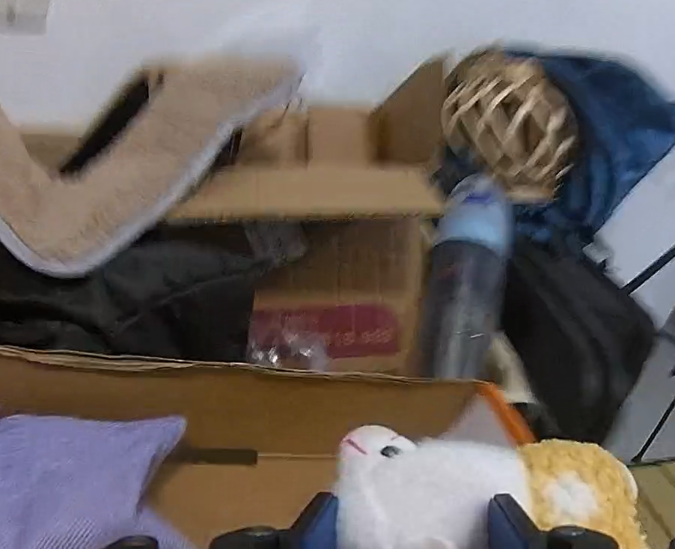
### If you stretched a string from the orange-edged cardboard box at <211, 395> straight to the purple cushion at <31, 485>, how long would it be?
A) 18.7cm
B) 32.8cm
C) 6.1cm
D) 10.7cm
D)

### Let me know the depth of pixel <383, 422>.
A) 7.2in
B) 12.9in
B)

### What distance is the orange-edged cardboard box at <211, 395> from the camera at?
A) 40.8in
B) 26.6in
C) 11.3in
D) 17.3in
C)

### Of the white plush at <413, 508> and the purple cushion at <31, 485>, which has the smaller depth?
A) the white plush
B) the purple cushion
A)

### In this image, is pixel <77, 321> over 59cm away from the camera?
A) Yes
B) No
B)

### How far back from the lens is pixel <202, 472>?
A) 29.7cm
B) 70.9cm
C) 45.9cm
A)

